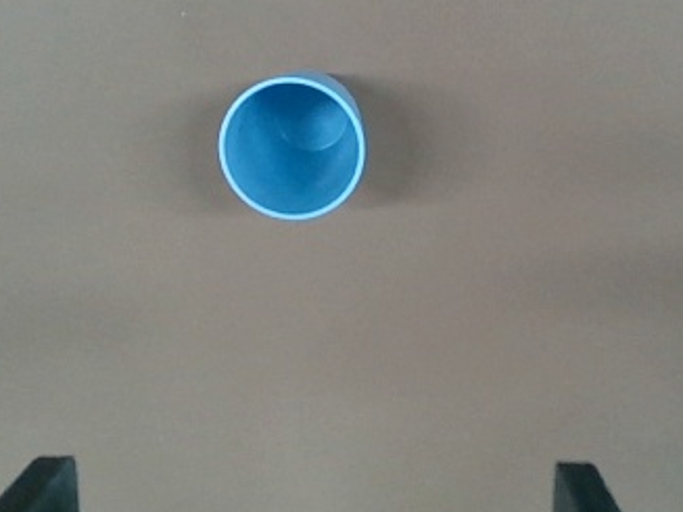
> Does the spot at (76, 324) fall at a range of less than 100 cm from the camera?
yes
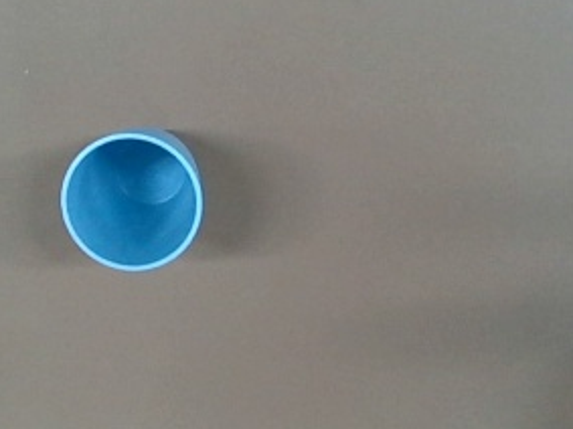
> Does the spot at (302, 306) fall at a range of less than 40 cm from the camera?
no
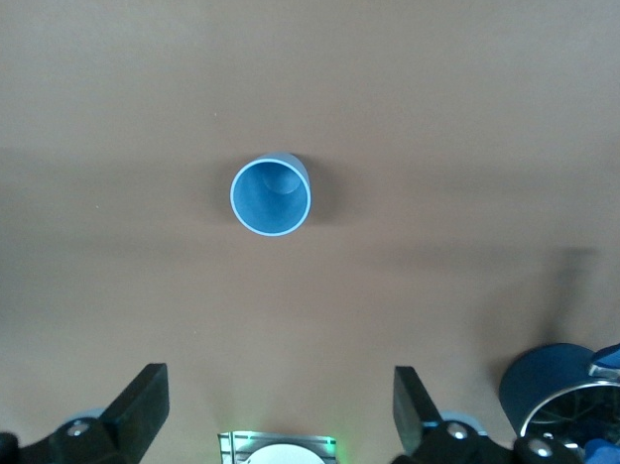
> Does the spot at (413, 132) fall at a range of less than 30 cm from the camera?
no
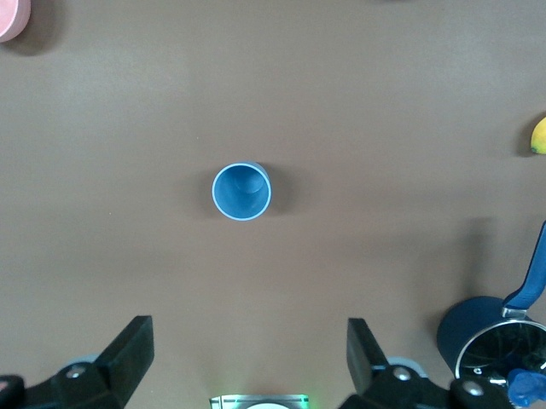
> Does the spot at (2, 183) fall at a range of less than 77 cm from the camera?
yes
